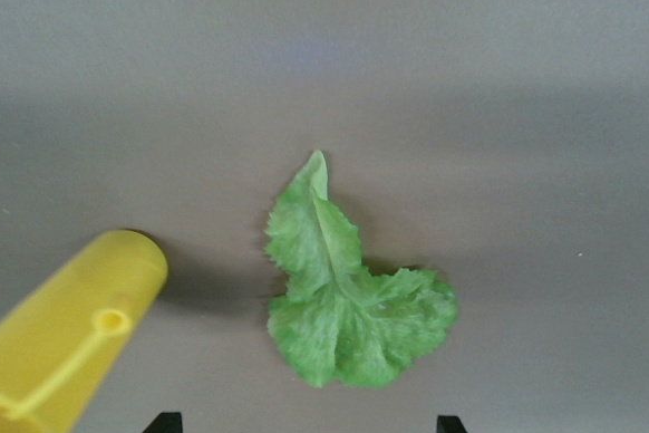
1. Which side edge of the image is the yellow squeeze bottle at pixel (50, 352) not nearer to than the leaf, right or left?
Right
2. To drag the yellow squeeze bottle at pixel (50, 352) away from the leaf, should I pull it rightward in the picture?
No
